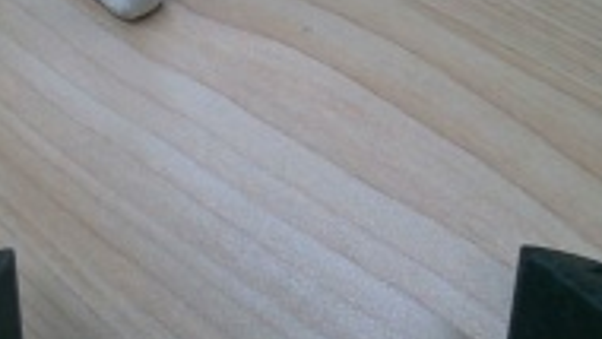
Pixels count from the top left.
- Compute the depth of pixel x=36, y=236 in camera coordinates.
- 11.1 cm
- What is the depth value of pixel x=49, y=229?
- 11.2 cm
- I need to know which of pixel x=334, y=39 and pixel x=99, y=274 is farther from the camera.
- pixel x=334, y=39
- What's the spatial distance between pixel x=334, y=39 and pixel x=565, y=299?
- 8.1 cm
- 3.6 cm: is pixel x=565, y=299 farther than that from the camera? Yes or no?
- yes
